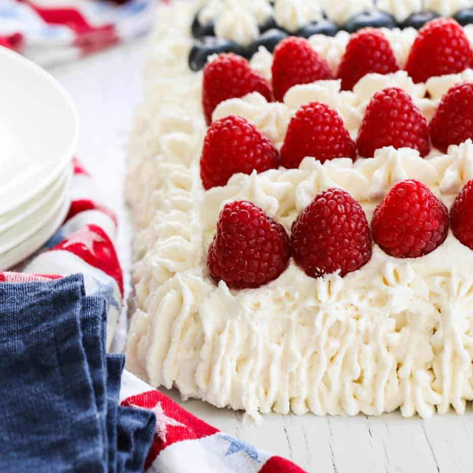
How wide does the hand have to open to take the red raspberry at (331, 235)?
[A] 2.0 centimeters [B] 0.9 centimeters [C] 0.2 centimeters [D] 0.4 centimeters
A
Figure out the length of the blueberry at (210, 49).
1.6 centimeters.
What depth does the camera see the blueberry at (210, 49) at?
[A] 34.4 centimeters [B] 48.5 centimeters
B
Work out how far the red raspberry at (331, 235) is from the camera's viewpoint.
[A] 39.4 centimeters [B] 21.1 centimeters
A
